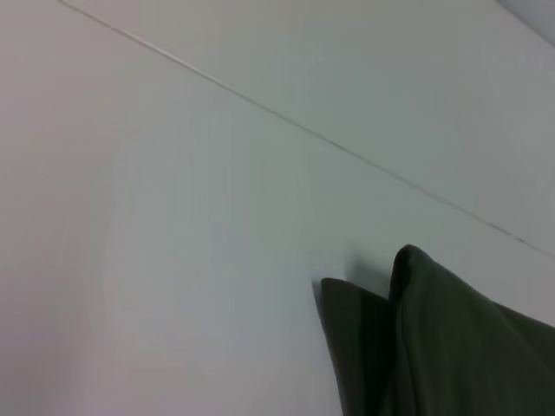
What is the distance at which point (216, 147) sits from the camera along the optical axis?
10.31 inches

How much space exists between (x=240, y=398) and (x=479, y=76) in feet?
1.681

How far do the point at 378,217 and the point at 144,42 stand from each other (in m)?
0.161

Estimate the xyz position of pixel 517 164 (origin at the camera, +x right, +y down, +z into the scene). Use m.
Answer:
(0.226, -0.044, 0.491)

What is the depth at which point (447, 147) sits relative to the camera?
1.389 feet

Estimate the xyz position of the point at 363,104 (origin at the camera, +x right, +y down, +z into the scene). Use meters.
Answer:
(0.067, -0.078, 0.384)

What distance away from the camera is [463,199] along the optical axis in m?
0.383

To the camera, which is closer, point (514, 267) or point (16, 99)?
point (16, 99)

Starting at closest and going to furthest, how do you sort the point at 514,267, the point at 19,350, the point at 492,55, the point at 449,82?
the point at 19,350 → the point at 514,267 → the point at 449,82 → the point at 492,55

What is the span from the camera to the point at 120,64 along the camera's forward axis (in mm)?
258

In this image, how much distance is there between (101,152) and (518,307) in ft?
0.878

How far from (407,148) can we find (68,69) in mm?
237

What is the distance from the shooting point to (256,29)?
1.178ft

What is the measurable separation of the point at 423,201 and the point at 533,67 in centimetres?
53.7

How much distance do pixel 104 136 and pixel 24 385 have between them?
0.109m

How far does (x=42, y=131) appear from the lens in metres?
0.208

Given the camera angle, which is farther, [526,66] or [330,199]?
[526,66]

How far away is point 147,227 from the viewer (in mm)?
209

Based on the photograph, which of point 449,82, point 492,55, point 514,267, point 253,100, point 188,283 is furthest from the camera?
point 492,55

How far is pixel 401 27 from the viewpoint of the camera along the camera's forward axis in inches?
21.13

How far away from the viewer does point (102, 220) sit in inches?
7.85

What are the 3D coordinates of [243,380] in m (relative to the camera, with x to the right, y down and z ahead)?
(-0.010, 0.061, 0.192)

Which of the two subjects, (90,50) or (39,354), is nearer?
(39,354)
